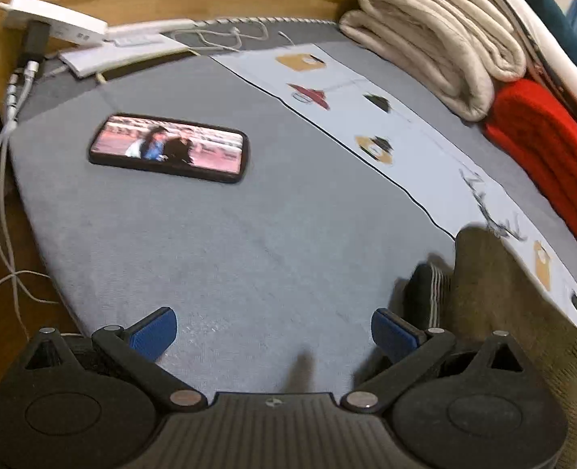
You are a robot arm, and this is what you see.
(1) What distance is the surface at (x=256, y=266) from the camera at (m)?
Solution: The surface at (x=256, y=266) is at a depth of 0.24 m.
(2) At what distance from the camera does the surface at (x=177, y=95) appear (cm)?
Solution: Along the camera's viewing axis, the surface at (x=177, y=95) is 34 cm out.
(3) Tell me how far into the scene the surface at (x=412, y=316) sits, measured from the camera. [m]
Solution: Seen from the camera, the surface at (x=412, y=316) lies at a depth of 0.23 m.
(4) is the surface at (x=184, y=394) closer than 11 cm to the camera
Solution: yes
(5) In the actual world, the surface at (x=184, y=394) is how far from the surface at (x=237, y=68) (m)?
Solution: Going straight from the surface at (x=184, y=394) to the surface at (x=237, y=68) covers 0.48 m.
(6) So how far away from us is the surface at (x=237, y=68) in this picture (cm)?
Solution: The camera is separated from the surface at (x=237, y=68) by 43 cm.
